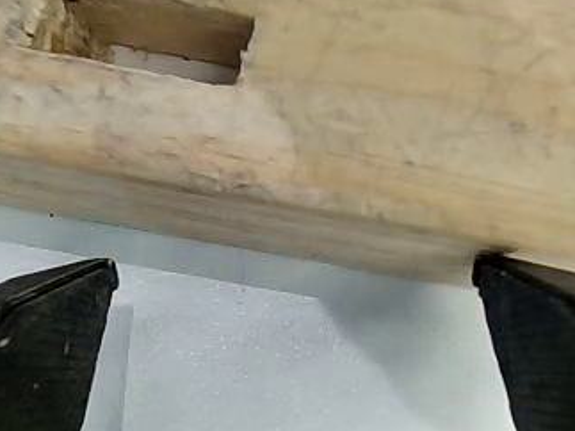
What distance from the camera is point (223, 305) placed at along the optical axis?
0.114 metres

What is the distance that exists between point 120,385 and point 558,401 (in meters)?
0.082

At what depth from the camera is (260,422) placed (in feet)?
0.353

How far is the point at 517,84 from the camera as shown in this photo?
0.094 meters

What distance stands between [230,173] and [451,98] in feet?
0.131

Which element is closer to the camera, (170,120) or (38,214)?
(170,120)

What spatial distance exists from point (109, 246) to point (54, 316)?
0.040 m

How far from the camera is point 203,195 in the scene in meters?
0.092

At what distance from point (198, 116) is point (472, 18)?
52 mm

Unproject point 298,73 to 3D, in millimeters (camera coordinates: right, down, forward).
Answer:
(2, -24, 94)

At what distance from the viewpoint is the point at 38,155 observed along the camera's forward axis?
0.091 m

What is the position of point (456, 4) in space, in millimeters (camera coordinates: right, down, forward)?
(31, -38, 99)

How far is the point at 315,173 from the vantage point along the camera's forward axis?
89mm

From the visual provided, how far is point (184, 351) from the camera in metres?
0.112

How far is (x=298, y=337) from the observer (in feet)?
0.367

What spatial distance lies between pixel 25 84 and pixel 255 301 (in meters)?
0.059

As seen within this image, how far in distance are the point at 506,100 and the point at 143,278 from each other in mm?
80

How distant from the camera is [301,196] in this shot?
88 millimetres

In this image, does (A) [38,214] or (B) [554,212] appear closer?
(B) [554,212]

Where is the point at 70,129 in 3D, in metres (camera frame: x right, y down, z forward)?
(-0.035, -0.014, 0.090)
